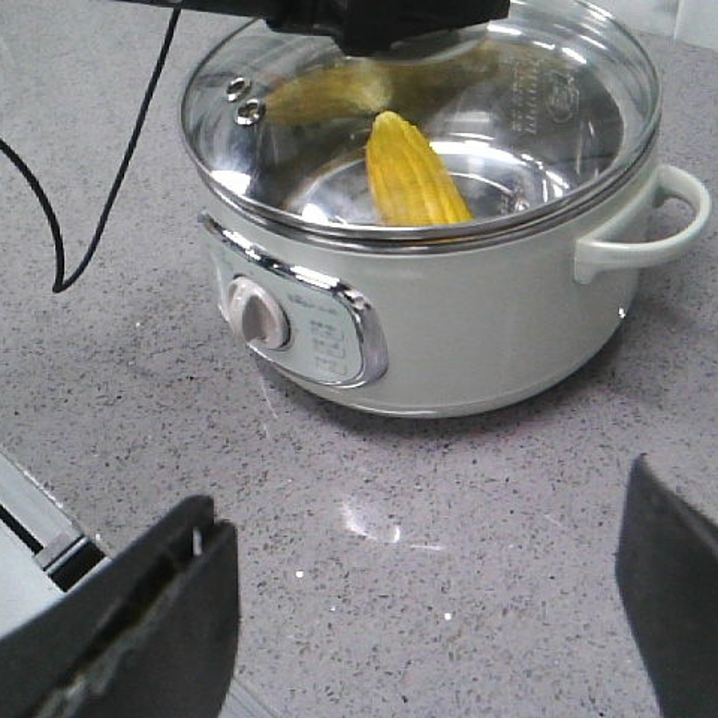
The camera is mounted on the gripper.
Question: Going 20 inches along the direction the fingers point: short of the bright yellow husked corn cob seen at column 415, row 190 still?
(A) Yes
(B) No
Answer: B

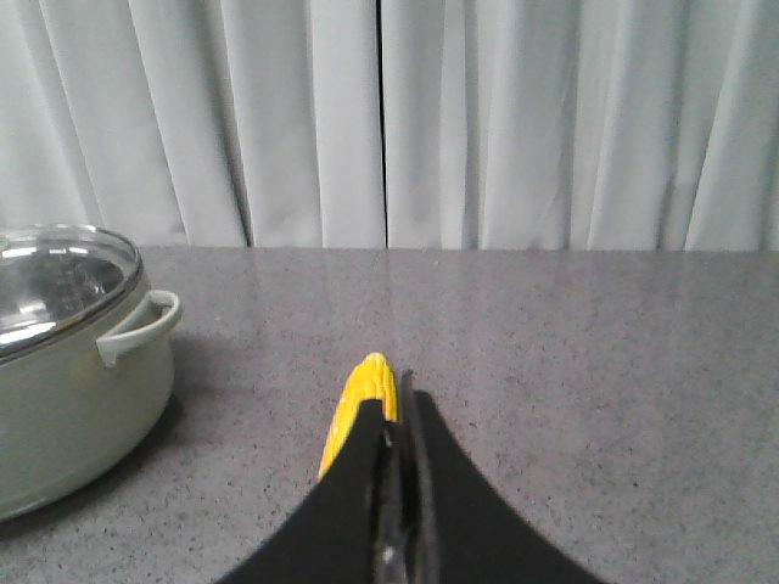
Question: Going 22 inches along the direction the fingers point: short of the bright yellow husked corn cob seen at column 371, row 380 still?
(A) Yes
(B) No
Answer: B

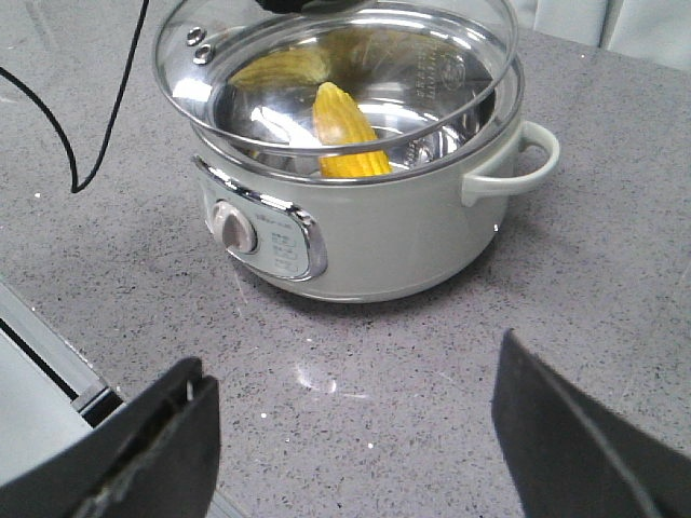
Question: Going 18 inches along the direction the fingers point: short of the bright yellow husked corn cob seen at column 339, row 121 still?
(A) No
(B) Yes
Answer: A

